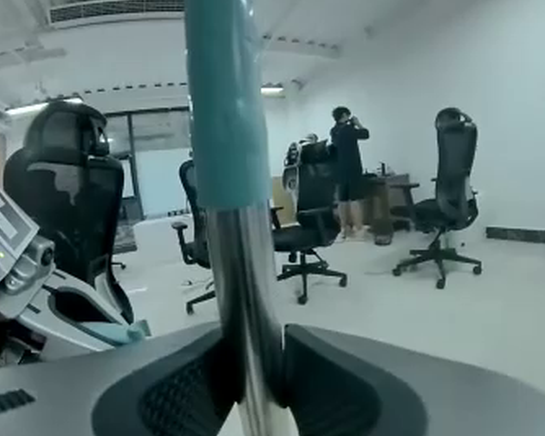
closer to viewer pixel (412, 167) vs pixel (434, 203): pixel (434, 203)
closest to lens, pixel (322, 195) or pixel (416, 157): pixel (322, 195)
pixel (415, 26) depth from viewpoint (m): 2.15
camera range to pixel (382, 284) (m): 1.68
estimated depth of pixel (154, 204) (m): 4.09
